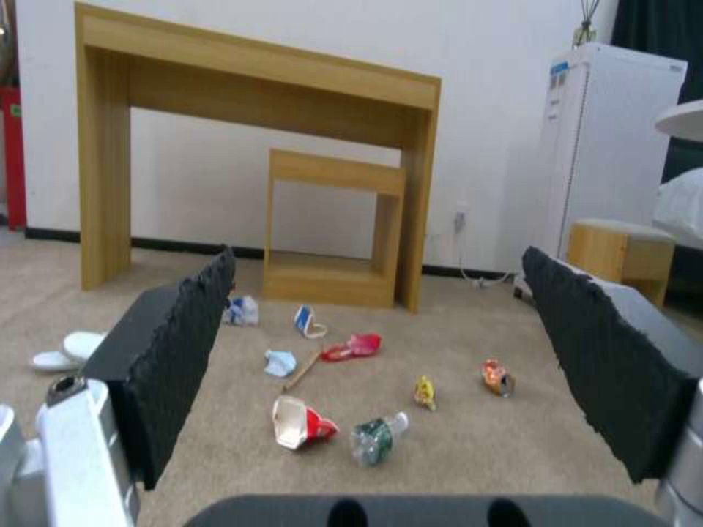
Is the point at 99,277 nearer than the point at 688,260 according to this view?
Yes

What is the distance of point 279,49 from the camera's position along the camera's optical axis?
1.341 metres

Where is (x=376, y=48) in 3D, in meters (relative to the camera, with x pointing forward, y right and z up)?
(1.997, 0.135, 0.913)

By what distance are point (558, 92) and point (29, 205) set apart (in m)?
2.733

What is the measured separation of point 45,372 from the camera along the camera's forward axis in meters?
0.865

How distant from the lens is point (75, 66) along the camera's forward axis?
1728 mm

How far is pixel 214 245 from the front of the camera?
1992 mm

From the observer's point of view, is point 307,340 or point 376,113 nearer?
point 307,340

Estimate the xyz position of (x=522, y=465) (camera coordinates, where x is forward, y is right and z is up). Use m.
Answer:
(0.803, 0.391, -0.349)

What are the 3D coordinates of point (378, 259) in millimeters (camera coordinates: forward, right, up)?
(1784, 131, 13)

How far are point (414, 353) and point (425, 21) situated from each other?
1.524 metres

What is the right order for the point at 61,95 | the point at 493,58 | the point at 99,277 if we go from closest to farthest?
the point at 99,277 → the point at 61,95 → the point at 493,58

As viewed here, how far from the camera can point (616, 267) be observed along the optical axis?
4.528 feet

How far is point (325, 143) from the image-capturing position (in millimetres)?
2053

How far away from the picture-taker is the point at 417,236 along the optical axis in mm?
1540

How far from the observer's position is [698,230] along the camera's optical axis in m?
2.081

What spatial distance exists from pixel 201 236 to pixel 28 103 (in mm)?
917

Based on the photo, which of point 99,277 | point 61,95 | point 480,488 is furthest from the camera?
point 61,95

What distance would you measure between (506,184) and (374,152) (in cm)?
88.5

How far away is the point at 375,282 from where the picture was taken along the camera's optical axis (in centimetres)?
157.2

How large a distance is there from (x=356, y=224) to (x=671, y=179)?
92.14 inches

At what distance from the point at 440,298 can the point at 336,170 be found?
2.550ft

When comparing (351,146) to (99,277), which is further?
(351,146)
